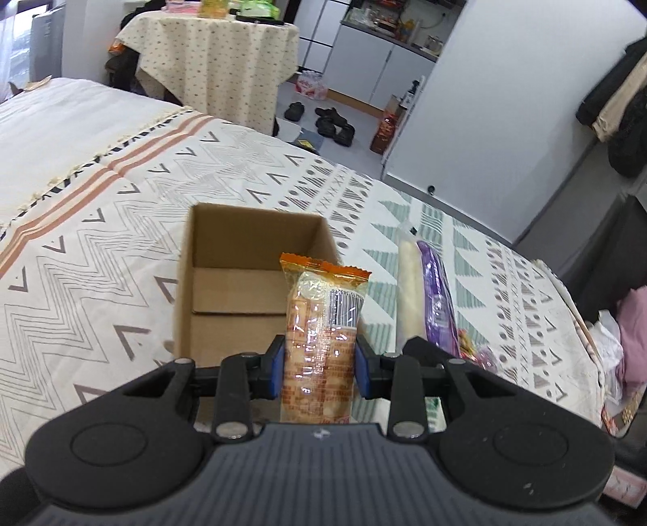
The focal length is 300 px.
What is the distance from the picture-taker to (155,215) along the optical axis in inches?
15.72

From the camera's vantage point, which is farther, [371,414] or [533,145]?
[533,145]

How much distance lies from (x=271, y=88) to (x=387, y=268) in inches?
28.02

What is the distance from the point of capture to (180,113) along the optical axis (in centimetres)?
61.8

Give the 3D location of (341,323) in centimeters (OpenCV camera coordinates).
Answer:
(1.0, 2.5, 13.8)

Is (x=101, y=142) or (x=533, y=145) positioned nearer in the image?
(x=101, y=142)

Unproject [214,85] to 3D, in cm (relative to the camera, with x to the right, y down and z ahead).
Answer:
(-30.5, -52.7, 70.7)

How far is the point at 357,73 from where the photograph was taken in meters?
2.24

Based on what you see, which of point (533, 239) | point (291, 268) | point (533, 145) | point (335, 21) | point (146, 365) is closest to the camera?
point (291, 268)

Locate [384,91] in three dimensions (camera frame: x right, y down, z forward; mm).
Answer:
(562, -1566, 2282)

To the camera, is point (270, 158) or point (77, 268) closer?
point (77, 268)

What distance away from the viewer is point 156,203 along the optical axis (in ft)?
1.37

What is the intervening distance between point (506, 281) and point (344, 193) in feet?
1.31

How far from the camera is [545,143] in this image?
1.16 m

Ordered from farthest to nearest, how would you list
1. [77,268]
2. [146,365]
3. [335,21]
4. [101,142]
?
[335,21] > [101,142] > [77,268] > [146,365]

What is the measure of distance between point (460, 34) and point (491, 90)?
324 mm

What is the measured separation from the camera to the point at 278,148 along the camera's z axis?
64.1 cm

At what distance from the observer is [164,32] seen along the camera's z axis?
1.784ft

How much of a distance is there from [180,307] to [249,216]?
0.13m

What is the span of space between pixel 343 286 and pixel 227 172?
468 millimetres

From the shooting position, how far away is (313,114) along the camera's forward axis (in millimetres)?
2014

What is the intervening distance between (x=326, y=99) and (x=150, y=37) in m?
2.12

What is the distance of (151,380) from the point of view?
0.253ft
